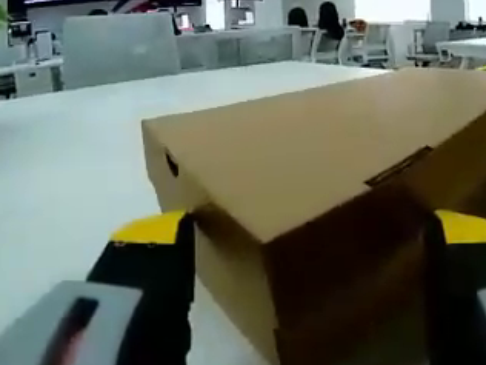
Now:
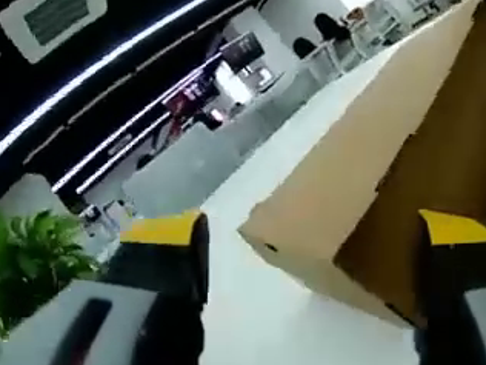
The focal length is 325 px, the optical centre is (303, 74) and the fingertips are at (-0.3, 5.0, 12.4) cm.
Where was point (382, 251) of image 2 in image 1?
[304, 266]
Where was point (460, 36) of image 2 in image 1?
out of view
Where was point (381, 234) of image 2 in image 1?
[318, 243]
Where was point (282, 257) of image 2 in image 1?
[173, 183]
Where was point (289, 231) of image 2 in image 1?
[200, 161]
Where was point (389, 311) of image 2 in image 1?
[272, 342]
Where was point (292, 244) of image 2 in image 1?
[199, 175]
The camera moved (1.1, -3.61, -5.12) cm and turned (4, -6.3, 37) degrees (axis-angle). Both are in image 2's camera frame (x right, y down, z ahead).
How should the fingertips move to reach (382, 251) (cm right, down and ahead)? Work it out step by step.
Match in image 1: (304, 266)
Lens distortion: noticeable, but triangulation still works here
With the camera's turn undone = (304, 266) rotated by (-4, 6.3, -37) degrees = (470, 248)
Shift in x = 470 - 382 = 88 px
Pixels from centre = 470 - 303 = 167 px
Depth = (focal length * move right - pixels from centre * move ahead) / shift = (325 * 1.1 - 167 * (-5.12)) / 88 = (357.5 - (-855.04)) / 88 = 1212.54 / 88 = 13.8 cm
Right of the camera ~ 3.8 cm
Down from the camera ~ 8.6 cm
From the fingertips = (right, down, depth) - fingertips = (3.8, 8.6, 13.8) - (-0.3, 5.0, 12.4) = (4.1, 3.6, 1.4) cm
Between the fingers? no
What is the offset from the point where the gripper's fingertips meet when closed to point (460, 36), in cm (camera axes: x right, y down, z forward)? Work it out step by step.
Match in image 1: out of view, so can't triangulate
Estimated depth ~ 24.2 cm
Right of the camera ~ 12.9 cm
Down from the camera ~ -3.1 cm
From the fingertips = (right, down, depth) - fingertips = (12.9, -3.1, 24.2) - (-0.3, 5.0, 12.4) = (13.2, -8.1, 11.8) cm
Between the fingers? no
